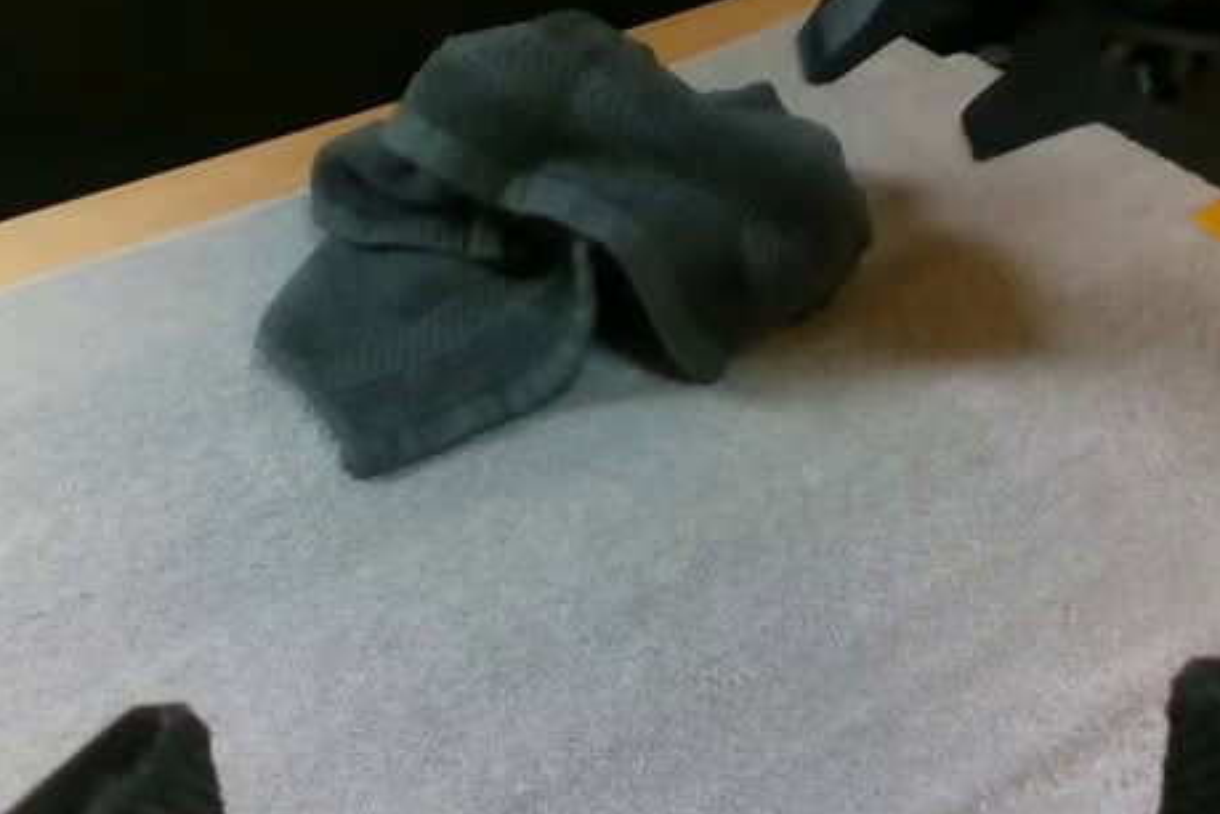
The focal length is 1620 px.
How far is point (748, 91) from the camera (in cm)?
78.6
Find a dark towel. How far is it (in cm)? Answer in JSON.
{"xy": [540, 155], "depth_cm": 68.6}
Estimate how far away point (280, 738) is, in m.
0.535
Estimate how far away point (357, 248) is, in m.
0.728
